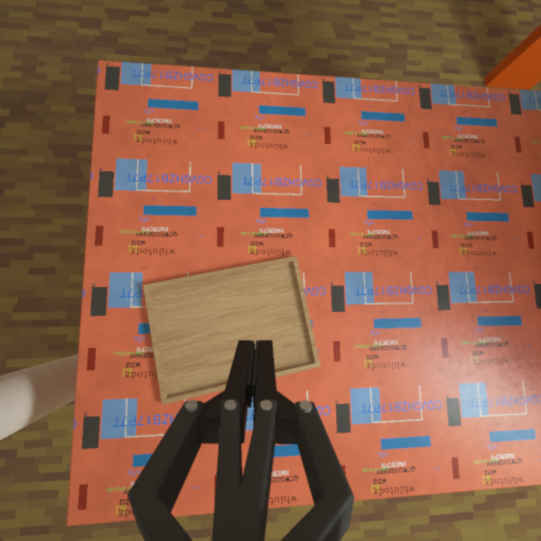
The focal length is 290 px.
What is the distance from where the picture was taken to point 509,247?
0.49 meters

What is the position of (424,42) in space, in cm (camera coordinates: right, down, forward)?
(67.1, -99.1, 127.9)

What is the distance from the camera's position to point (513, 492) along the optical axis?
1064 mm

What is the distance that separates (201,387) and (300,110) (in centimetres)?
46.0

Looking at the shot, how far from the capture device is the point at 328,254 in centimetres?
45.9

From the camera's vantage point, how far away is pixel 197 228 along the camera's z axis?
44.3 centimetres

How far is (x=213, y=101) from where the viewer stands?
473 mm

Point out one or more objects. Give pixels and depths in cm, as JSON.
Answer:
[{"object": "tray", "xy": [222, 317], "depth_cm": 42.7}]

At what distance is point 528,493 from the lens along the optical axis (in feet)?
3.51

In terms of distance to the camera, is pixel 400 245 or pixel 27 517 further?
pixel 27 517

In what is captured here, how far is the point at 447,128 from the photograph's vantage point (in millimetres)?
512

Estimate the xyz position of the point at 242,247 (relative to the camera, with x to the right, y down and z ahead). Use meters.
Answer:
(-0.043, -0.035, 0.446)

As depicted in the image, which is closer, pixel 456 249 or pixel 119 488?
pixel 119 488

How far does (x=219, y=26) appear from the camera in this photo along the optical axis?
118.5cm

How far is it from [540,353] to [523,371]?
0.146 feet

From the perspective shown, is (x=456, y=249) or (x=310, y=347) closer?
(x=310, y=347)

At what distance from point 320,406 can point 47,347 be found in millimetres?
969

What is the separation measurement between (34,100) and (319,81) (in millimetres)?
1139
